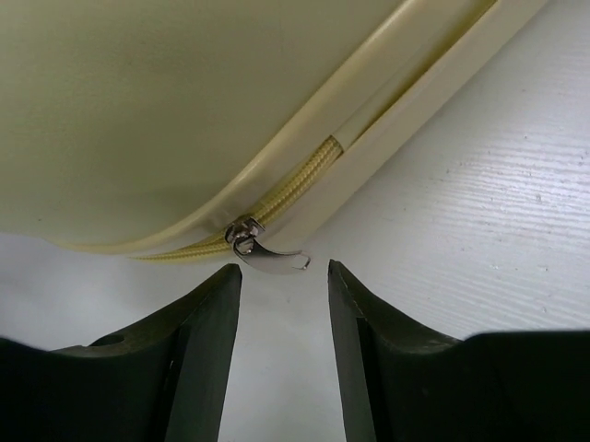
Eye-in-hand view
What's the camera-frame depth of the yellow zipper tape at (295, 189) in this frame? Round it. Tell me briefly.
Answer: The depth is 5 in.
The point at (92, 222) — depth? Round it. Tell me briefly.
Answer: Approximately 4 in.
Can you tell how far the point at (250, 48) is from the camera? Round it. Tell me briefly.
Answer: 3 in, roughly.
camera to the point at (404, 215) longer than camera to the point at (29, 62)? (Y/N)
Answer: Y
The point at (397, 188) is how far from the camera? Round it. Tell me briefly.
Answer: About 9 in from the camera.
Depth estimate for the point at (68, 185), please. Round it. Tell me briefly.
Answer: Approximately 3 in.
